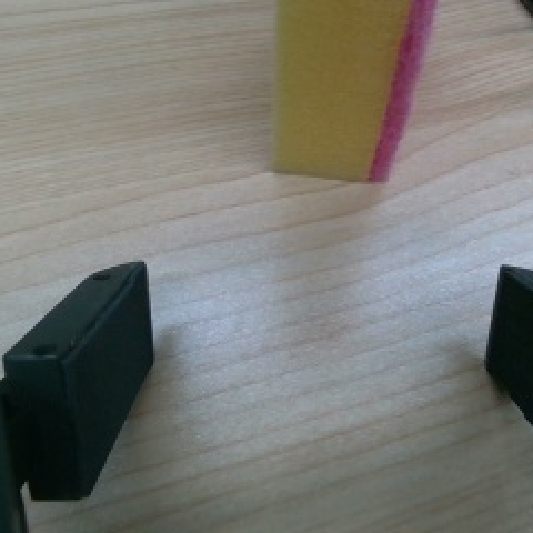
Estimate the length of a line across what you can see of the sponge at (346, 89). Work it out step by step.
Physical size ≈ 2.8 cm
Opposite edges: (278, 87), (411, 91)
Size in the image = √((411 - 278)² + (91 - 87)²) = 133 px
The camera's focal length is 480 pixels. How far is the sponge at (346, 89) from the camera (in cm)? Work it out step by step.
Depth = focal length · physical size / size in the image = 480 · 2.8 / 133 = 10.1 cm
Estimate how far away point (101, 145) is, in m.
0.14
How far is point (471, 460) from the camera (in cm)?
9.6
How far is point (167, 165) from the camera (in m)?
0.13
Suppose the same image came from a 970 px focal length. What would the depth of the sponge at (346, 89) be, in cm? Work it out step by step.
Depth = focal length · physical size / size in the image = 970 · 2.8 / 133 = 20.4 cm
